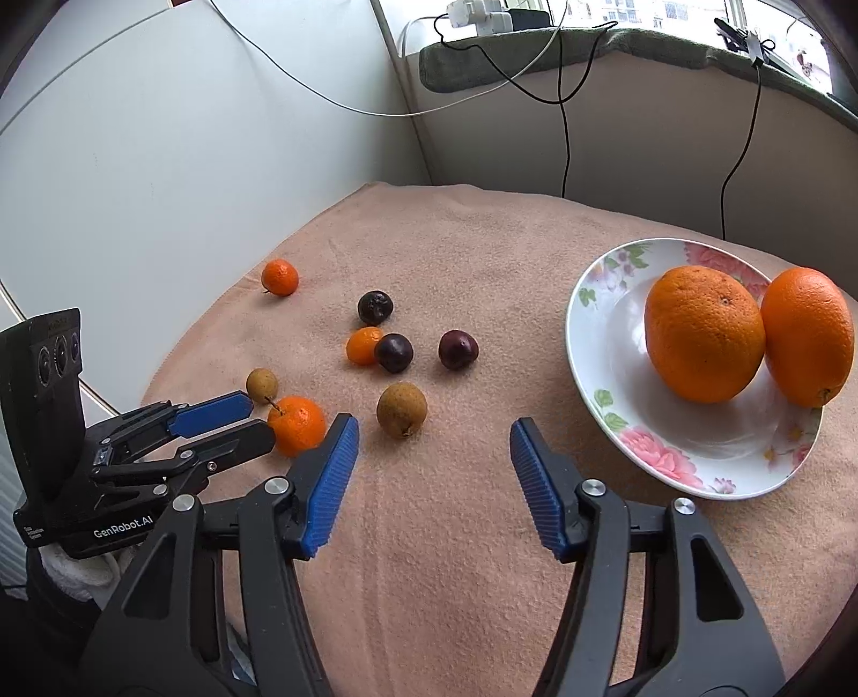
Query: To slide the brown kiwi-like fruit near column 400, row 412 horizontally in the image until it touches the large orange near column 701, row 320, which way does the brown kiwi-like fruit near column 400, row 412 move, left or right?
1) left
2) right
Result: 2)
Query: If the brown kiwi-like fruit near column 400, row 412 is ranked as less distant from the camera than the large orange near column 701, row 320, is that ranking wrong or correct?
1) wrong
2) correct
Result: 1)
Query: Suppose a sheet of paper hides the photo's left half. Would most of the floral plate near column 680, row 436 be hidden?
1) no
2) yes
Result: 1)
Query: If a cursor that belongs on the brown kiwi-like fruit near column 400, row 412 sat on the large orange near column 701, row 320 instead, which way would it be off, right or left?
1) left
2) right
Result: 2)
